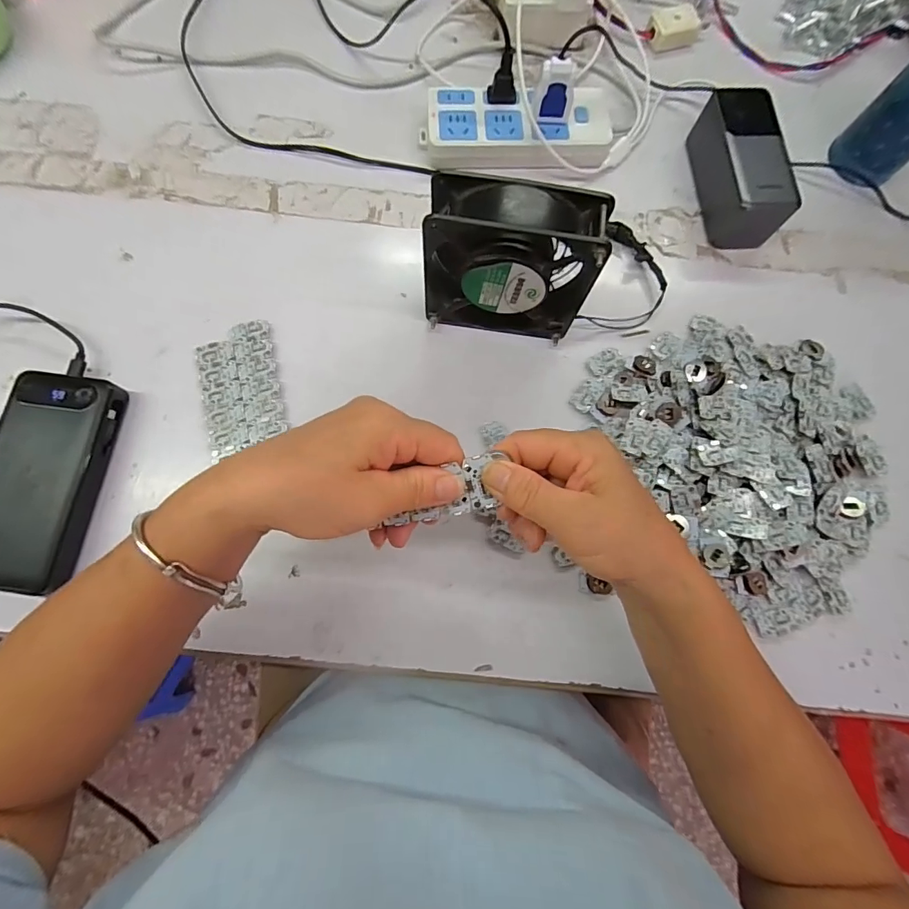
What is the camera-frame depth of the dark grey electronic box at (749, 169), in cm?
40.4
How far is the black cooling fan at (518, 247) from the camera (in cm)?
33.5
